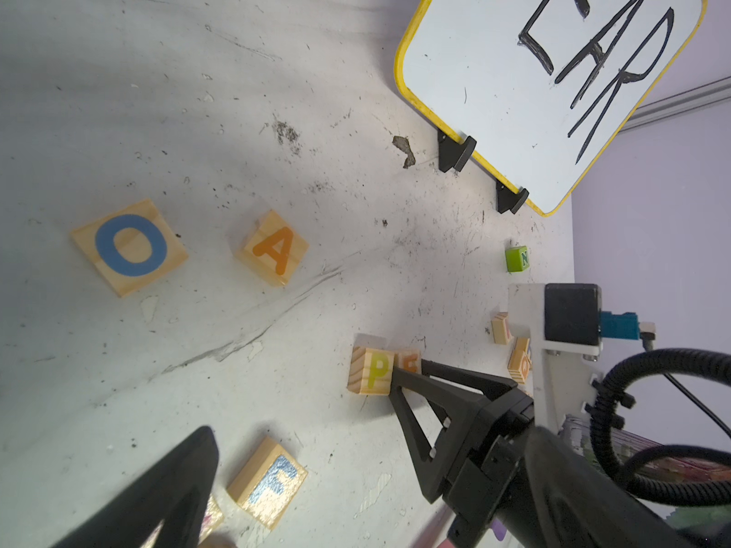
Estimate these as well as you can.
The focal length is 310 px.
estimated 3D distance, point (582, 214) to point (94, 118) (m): 0.88
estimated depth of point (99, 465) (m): 0.13
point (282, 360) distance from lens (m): 0.19
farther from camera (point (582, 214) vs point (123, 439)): point (582, 214)
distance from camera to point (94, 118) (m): 0.14
